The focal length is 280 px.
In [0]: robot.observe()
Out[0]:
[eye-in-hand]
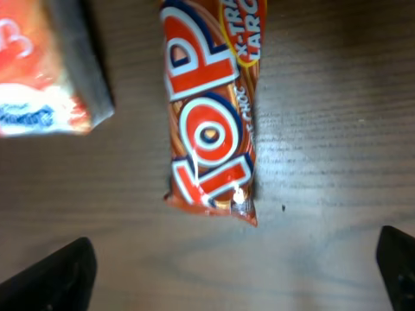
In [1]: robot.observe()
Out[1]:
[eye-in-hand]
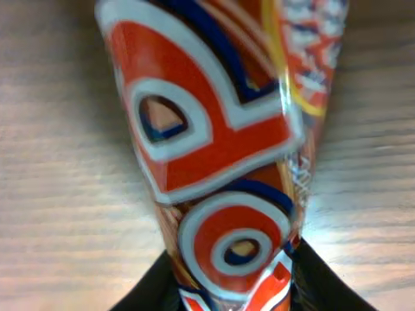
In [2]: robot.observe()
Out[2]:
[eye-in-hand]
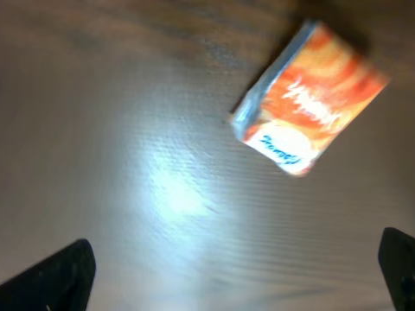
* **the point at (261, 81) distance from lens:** 16.3 cm
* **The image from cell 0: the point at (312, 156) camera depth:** 14.0 cm
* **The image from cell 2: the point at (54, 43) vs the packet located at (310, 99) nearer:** The packet located at (310, 99)
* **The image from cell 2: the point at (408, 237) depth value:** 7.8 cm
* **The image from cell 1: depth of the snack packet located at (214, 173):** 5.6 cm
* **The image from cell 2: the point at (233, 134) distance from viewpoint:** 18.8 cm
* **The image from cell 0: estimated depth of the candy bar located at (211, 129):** 11.5 cm
